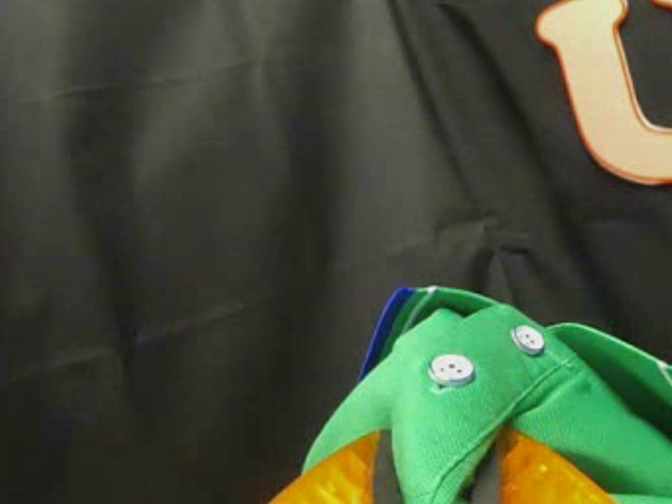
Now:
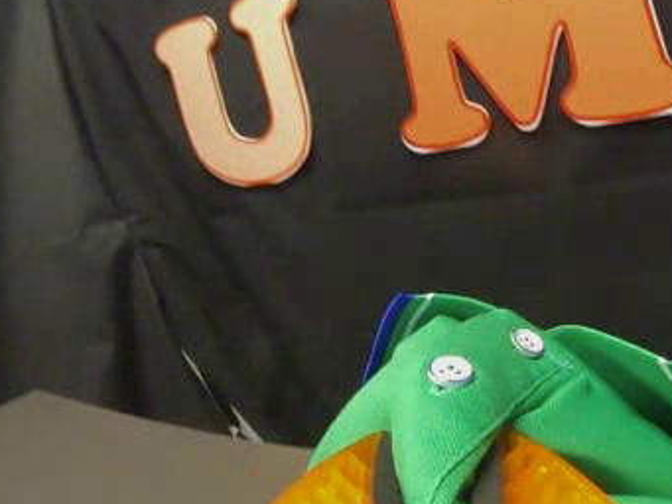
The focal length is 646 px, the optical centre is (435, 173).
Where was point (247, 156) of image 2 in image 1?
[662, 149]
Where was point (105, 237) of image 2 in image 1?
[461, 240]
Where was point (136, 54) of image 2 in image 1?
[501, 35]
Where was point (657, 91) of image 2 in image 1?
out of view
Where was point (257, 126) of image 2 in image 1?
out of view
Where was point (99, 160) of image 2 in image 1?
[459, 151]
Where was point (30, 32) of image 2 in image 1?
[371, 7]
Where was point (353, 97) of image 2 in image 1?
out of view
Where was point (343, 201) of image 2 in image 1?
out of view
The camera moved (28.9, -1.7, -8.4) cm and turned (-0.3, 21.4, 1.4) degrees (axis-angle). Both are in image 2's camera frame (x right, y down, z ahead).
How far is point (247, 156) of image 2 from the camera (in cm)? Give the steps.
Same point in image 1: (662, 149)
Lens distortion: too large to triangulate
Estimated depth: about 102.5 cm
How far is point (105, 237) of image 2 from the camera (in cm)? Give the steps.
Same point in image 1: (461, 240)
Lens distortion: too large to triangulate
Estimated depth: about 114.3 cm
